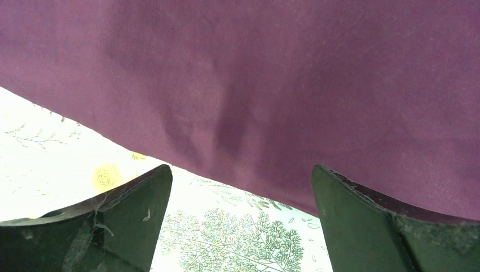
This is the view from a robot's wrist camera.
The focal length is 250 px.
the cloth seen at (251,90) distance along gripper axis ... 10.3 cm
